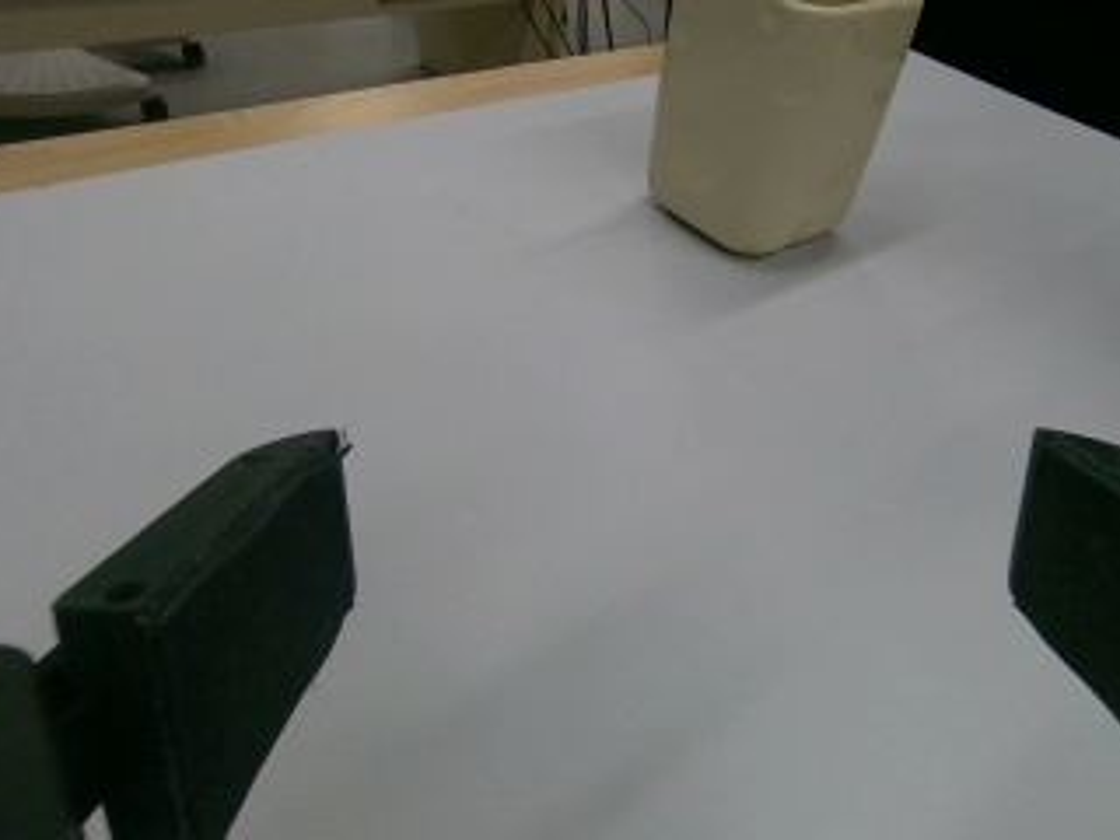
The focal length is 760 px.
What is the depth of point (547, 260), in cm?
32.9
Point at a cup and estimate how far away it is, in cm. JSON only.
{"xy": [778, 106], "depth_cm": 29.1}
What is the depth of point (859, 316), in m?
0.33
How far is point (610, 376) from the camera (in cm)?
27.9
